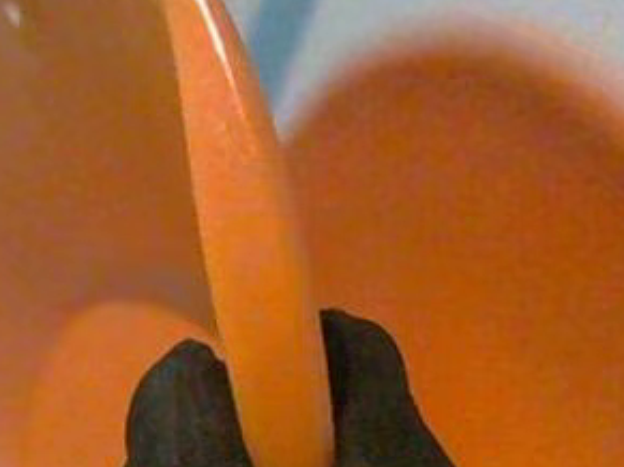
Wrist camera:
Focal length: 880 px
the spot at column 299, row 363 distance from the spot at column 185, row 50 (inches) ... 1.2
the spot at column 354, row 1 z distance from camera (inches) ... 8.3
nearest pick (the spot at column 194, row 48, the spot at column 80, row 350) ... spot at column 194, row 48
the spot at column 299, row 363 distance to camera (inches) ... 2.8
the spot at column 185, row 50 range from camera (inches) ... 3.2
